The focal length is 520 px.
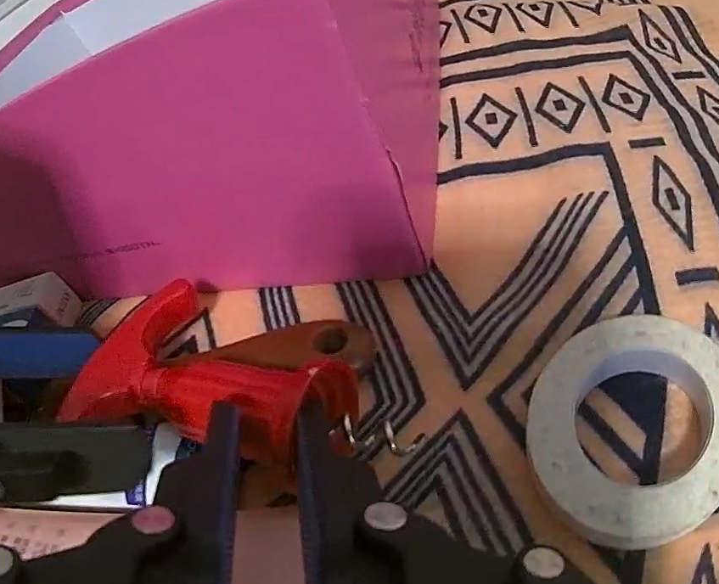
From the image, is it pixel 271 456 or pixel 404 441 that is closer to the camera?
pixel 271 456

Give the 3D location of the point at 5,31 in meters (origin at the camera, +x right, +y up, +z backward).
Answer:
(-0.383, 0.299, -0.433)

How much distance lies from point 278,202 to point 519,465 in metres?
0.102

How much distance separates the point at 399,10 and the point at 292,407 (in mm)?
142

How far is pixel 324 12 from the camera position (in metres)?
0.105

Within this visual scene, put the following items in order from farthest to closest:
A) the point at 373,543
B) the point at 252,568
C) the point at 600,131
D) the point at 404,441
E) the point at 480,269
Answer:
the point at 600,131 > the point at 480,269 > the point at 404,441 > the point at 252,568 > the point at 373,543

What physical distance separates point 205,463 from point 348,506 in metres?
0.028

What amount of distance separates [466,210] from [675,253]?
77mm

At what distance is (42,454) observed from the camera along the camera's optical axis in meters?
0.093

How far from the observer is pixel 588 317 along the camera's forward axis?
140mm

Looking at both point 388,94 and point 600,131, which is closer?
point 388,94

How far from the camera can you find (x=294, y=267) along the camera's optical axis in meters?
0.182

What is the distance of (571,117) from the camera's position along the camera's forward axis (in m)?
0.200

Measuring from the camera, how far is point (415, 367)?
15.1cm

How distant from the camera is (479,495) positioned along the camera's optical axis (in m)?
0.120

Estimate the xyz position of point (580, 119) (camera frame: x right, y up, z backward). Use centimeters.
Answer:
(9.5, 7.0, -19.7)

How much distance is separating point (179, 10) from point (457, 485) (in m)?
0.367

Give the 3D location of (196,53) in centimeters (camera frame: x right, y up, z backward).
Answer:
(-3.9, 6.0, -11.6)

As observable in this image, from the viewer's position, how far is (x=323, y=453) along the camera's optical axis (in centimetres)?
9.9

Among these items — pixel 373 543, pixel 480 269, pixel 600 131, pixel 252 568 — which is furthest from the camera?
pixel 600 131

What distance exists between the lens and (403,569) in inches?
2.71

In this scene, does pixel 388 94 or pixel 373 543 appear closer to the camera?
pixel 373 543

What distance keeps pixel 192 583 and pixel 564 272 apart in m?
0.133
